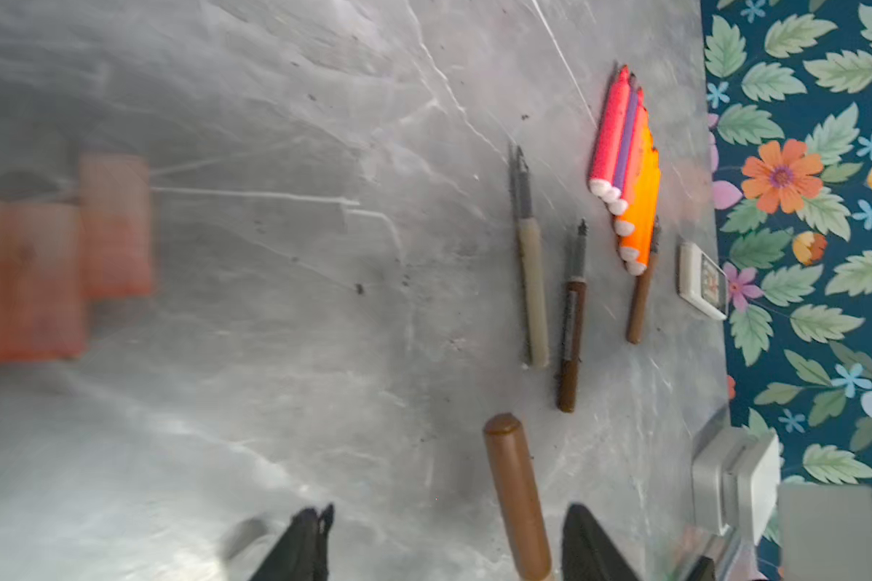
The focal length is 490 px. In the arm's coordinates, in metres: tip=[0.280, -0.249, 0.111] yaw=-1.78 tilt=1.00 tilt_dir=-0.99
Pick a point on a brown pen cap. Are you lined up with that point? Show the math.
Brown pen cap: pixel (514, 487)
Going straight down, the gripper lands at: (231, 456)
Gap right in the picture ≈ 0.061 m
Gap up in the picture ≈ -0.009 m
Picture right, in the arm's axes = (cos(yaw), sin(yaw)) = (cos(-1.78), sin(-1.78)) = (-0.208, -0.978)
Picture up, in the arm's axes = (-sin(yaw), cos(yaw)) = (0.978, -0.208)
Move = gap right × picture right + gap up × picture up = 0.061 × (-0.208, -0.978) + (-0.009) × (0.978, -0.208) = (-0.021, -0.058) m
New position = tip + move = (0.280, -0.249) + (-0.021, -0.058) = (0.259, -0.307) m
Distance to move = √((-0.021)² + (-0.058)²) = 0.062 m
Lined up (within 0.02 m)? 0.062 ≥ 0.02, so no
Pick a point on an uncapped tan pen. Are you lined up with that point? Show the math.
Uncapped tan pen: pixel (532, 291)
Going straight down, the gripper lands at: (231, 456)
Gap right in the picture ≈ 0.171 m
Gap up in the picture ≈ 0.063 m
Picture right, in the arm's axes = (cos(yaw), sin(yaw)) = (cos(-1.78), sin(-1.78)) = (-0.208, -0.978)
Picture up, in the arm's axes = (-sin(yaw), cos(yaw)) = (0.978, -0.208)
Move = gap right × picture right + gap up × picture up = 0.171 × (-0.208, -0.978) + 0.063 × (0.978, -0.208) = (0.026, -0.180) m
New position = tip + move = (0.280, -0.249) + (0.026, -0.180) = (0.306, -0.429) m
Distance to move = √(0.026² + (-0.180)²) = 0.182 m
Lined up (within 0.02 m)? 0.182 ≥ 0.02, so no
